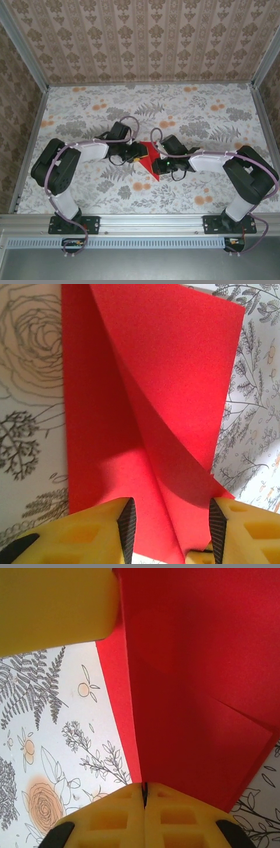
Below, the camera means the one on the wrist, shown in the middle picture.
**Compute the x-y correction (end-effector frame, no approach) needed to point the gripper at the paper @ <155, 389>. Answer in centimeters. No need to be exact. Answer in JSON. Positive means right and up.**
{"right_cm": -1, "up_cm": 4}

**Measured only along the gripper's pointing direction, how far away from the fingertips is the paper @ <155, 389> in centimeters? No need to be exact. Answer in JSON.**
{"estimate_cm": 3}

